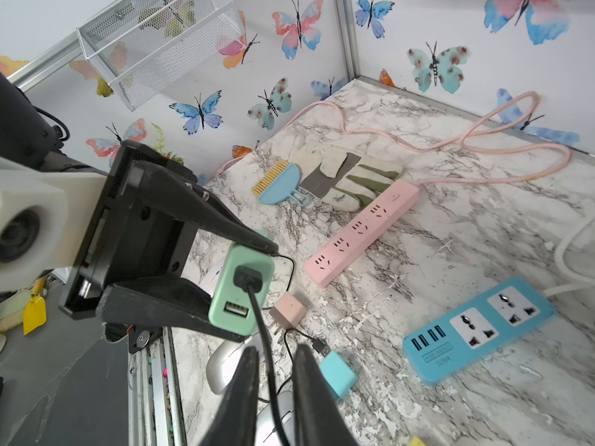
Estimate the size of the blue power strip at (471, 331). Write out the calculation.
Physical size ≈ 16.1 cm
Endpoints: (412, 364), (540, 293)
Size in the image = sqrt((540 - 412)^2 + (364 - 293)^2) = 146 px
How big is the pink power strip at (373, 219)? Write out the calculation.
Physical size ≈ 22.7 cm
Endpoints: (312, 278), (412, 184)
Size in the image = sqrt((412 - 312)^2 + (278 - 184)^2) = 137 px
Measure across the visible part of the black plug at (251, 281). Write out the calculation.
Physical size ≈ 1.5 cm
Endpoints: (234, 274), (262, 286)
Size in the image = sqrt((262 - 234)^2 + (286 - 274)^2) = 30 px
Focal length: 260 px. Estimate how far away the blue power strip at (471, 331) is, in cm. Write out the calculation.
Depth = focal length * physical size / size in the image = 260 * 16.1 / 146 = 28.7 cm
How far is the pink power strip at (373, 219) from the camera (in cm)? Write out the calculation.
Depth = focal length * physical size / size in the image = 260 * 22.7 / 137 = 43.1 cm
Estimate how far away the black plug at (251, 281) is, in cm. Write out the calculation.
Depth = focal length * physical size / size in the image = 260 * 1.5 / 30 = 13.0 cm
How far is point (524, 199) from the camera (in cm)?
37.8
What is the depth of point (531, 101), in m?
0.43
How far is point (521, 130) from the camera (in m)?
0.47
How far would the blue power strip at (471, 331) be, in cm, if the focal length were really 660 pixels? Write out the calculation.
Depth = focal length * physical size / size in the image = 660 * 16.1 / 146 = 72.8 cm
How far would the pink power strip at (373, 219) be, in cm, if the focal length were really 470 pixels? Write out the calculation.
Depth = focal length * physical size / size in the image = 470 * 22.7 / 137 = 77.9 cm
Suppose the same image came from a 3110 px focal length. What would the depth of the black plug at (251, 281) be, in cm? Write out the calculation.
Depth = focal length * physical size / size in the image = 3110 * 1.5 / 30 = 155.5 cm
